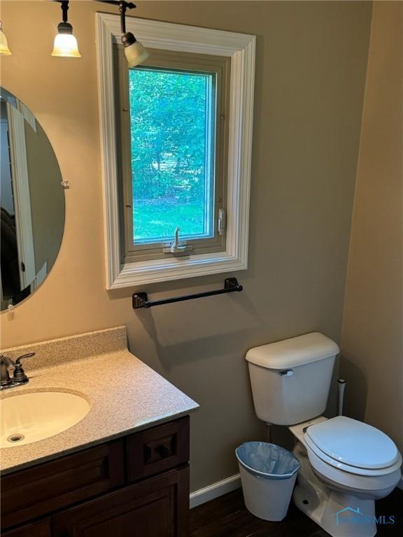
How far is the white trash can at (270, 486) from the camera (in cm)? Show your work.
Opposite edges: (266, 442), (266, 521)
Physical size ≈ 36.0 cm
Size in the image = 521 - 442 = 79 px
Focal length ≈ 480 px
Distance = focal length * physical size / size in the image = 480 * 36.0 / 79 = 218.7 cm
